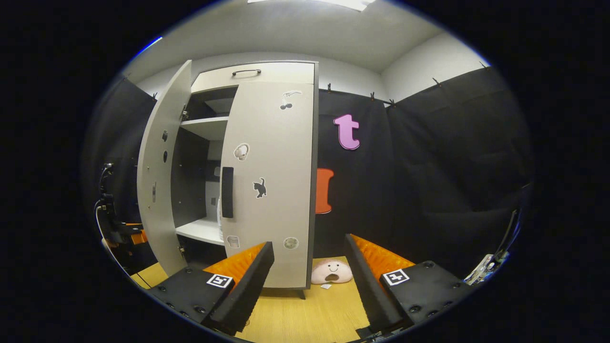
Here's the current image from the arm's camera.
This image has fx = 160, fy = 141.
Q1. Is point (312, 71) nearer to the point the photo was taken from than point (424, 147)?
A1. Yep.

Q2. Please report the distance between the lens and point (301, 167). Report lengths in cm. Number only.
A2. 45.1

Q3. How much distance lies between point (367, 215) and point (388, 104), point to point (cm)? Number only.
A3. 106.7

